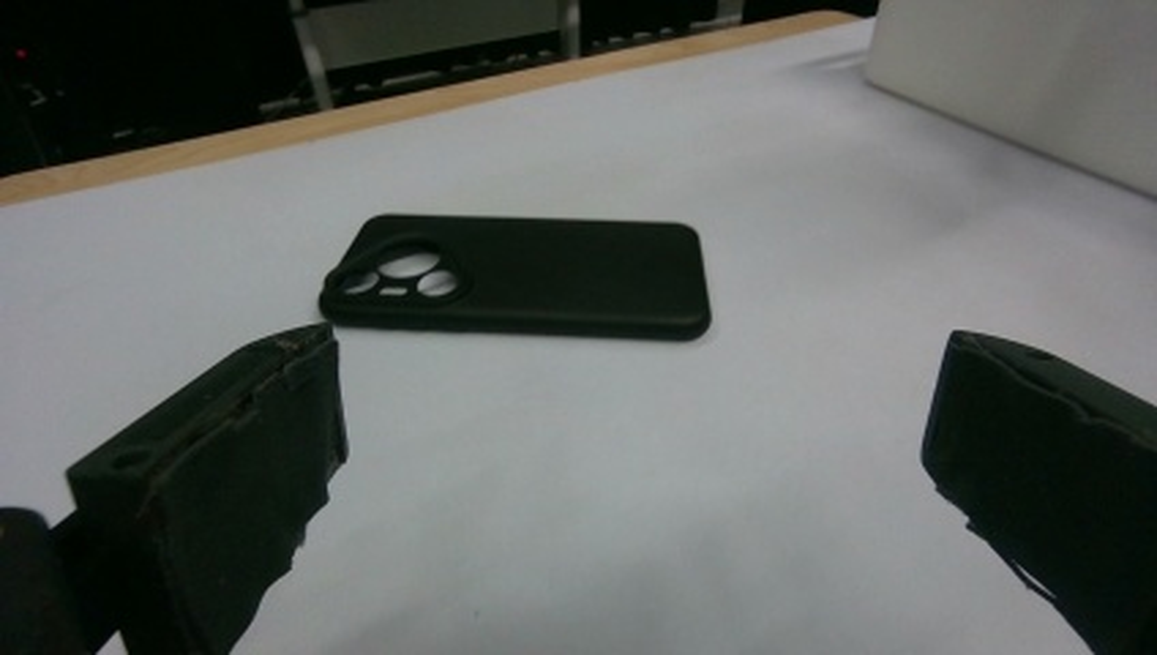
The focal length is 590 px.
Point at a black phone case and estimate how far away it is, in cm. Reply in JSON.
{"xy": [533, 277], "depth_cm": 25.6}
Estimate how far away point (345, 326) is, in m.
0.249
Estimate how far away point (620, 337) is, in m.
0.242
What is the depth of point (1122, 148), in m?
0.323
